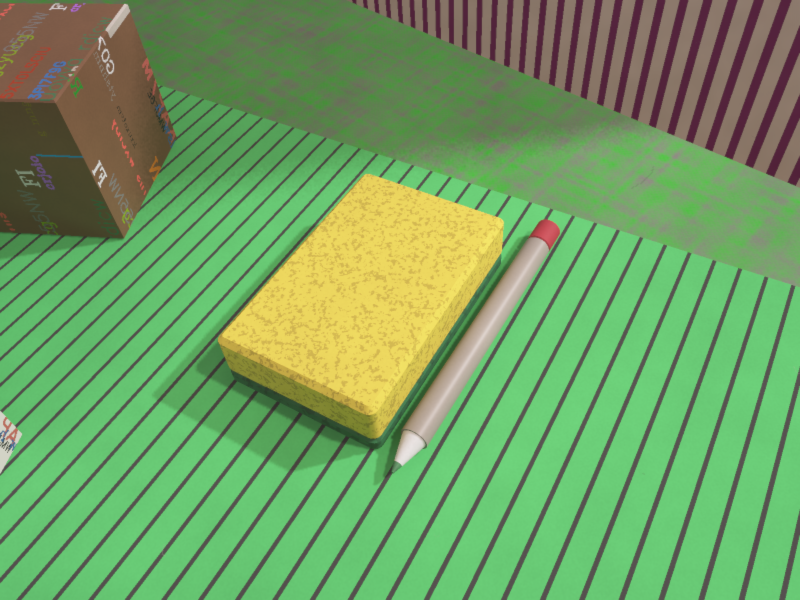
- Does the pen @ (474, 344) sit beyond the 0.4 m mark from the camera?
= no
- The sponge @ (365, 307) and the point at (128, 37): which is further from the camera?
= point at (128, 37)
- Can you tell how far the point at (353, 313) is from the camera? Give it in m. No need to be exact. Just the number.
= 0.24
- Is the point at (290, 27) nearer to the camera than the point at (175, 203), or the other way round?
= point at (175, 203)
